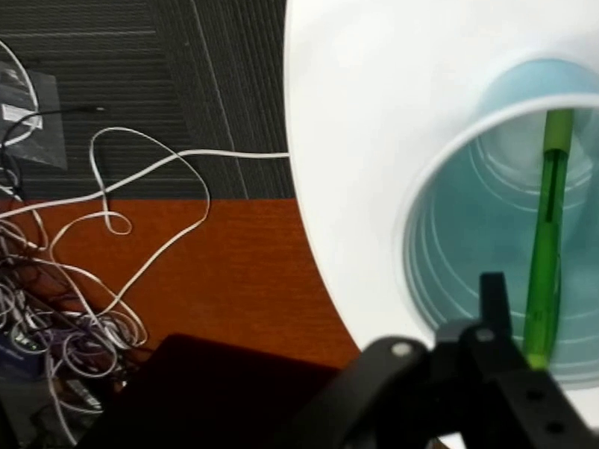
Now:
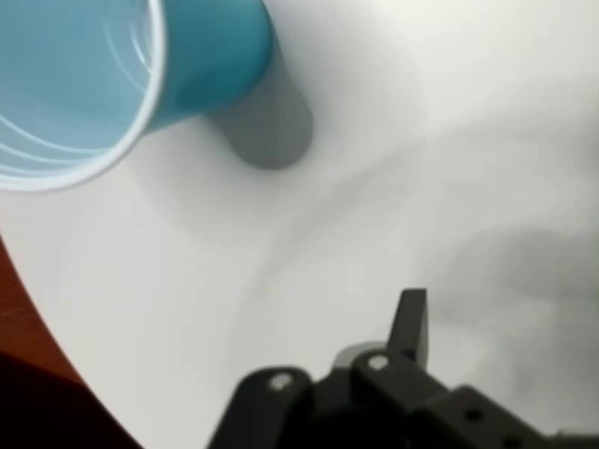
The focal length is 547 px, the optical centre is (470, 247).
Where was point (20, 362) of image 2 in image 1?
[225, 345]
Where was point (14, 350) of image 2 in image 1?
[218, 337]
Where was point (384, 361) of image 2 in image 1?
on the gripper
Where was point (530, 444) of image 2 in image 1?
on the gripper
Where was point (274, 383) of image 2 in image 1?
on the gripper
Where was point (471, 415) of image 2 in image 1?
on the gripper
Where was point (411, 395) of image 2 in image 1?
on the gripper
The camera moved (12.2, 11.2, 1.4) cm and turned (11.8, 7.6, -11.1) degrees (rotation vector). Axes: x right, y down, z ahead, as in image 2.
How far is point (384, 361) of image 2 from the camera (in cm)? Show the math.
Same point in image 1: it moves with the camera, so can't triangulate
Depth by eye ≈ 11.5 cm
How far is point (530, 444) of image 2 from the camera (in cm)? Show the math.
Same point in image 1: it moves with the camera, so can't triangulate
Depth by eye ≈ 8.4 cm
